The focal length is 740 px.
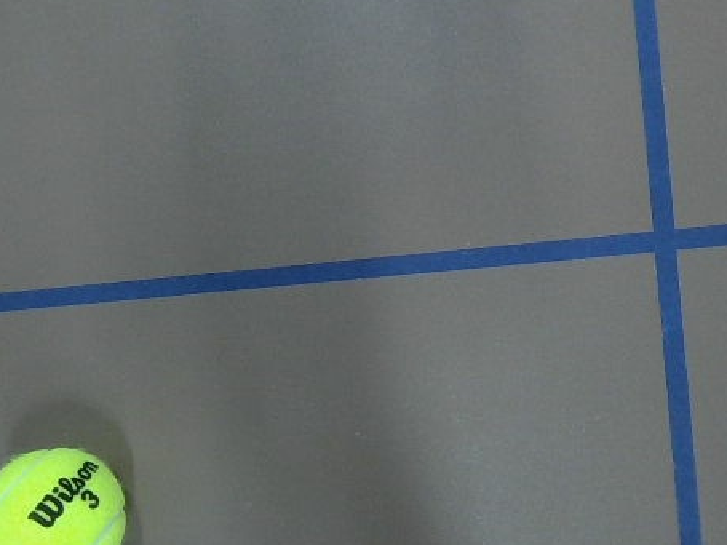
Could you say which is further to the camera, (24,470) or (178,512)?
(178,512)

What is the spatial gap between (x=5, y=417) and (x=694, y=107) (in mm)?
385

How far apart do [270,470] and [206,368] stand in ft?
0.204

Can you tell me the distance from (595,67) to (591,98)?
1.5 cm

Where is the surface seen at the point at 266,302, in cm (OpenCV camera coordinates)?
(-5.0, 1.6, 37.7)

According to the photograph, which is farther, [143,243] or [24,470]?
[143,243]

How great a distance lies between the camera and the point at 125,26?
14.85 inches

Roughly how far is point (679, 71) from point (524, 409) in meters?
0.180

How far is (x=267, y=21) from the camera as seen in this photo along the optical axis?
0.372 meters

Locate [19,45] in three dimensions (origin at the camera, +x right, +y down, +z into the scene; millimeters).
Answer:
(-182, -120, 381)

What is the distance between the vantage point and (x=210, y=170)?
1.235 ft

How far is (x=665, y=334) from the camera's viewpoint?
1.196 feet

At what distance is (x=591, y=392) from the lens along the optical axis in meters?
0.368

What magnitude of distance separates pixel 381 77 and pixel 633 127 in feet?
0.410

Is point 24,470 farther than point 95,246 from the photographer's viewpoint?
No

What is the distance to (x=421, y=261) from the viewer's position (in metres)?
0.371

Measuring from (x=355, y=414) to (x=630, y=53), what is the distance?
8.77 inches

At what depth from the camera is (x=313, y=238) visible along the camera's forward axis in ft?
1.228

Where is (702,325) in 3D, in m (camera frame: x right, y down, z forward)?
(0.163, 0.025, 0.363)

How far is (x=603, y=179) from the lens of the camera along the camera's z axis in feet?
1.194

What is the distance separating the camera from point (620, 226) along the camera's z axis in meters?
0.364
